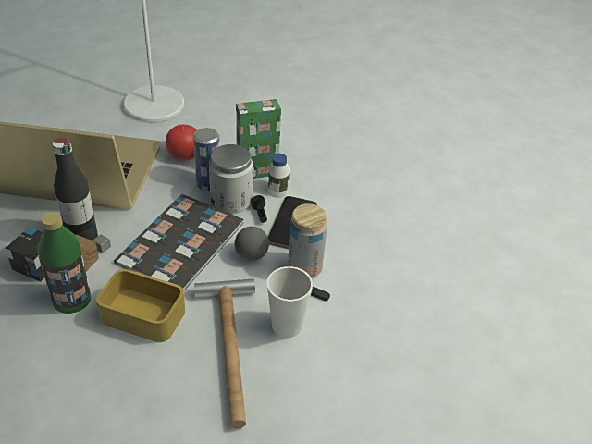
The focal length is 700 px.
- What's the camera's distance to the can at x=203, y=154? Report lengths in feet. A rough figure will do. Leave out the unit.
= 5
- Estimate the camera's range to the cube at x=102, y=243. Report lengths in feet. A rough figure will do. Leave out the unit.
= 4
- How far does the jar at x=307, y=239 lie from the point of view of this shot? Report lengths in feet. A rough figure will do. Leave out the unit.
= 4
